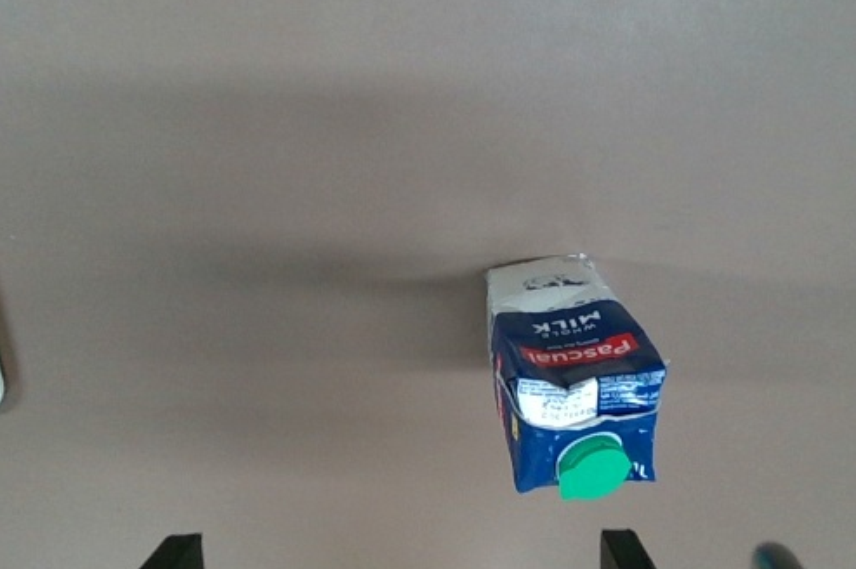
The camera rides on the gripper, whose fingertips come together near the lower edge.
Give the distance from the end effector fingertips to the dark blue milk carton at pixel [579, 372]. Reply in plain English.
The fingertips are 0.163 meters from the dark blue milk carton.

